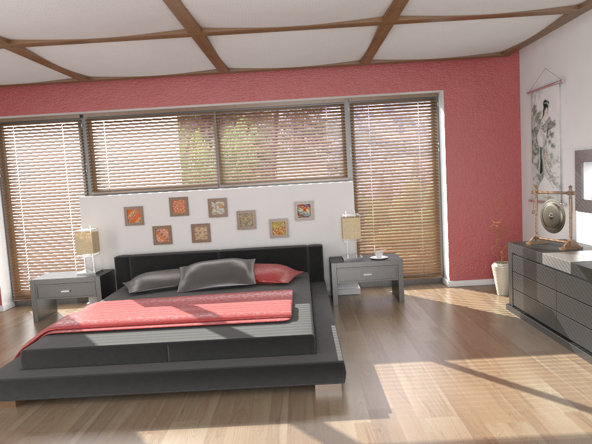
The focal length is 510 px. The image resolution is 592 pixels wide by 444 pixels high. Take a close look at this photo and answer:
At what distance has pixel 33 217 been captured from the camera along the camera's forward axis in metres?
5.71

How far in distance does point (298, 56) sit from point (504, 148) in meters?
2.50

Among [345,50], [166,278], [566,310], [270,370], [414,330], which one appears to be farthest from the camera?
[166,278]

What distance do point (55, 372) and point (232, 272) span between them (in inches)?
73.0

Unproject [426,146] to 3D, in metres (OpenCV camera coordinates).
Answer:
(1.42, -0.82, 5.60)

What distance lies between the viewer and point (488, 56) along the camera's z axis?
5107 mm

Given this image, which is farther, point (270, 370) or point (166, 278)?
point (166, 278)

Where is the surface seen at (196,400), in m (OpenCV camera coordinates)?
(-0.59, 1.06, 3.05)

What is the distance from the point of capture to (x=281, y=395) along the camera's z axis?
3.05m

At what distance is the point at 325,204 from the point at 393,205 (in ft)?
2.68

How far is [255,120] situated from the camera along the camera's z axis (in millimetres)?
5598

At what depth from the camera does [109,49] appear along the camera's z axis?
3962 millimetres

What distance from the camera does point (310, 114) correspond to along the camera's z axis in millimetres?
5652

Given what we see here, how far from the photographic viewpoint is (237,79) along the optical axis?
212 inches

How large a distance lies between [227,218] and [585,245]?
3.32 m

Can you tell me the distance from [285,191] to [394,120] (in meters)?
1.44

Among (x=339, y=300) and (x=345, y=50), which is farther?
(x=339, y=300)

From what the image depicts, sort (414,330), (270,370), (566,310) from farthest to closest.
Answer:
1. (414,330)
2. (566,310)
3. (270,370)

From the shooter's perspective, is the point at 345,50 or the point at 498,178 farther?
the point at 498,178

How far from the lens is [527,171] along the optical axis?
5.31 meters

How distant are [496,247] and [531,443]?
2.96 metres

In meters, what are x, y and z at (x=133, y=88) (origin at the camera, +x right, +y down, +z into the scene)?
(-1.71, -1.41, 5.41)

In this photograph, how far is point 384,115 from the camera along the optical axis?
559 centimetres
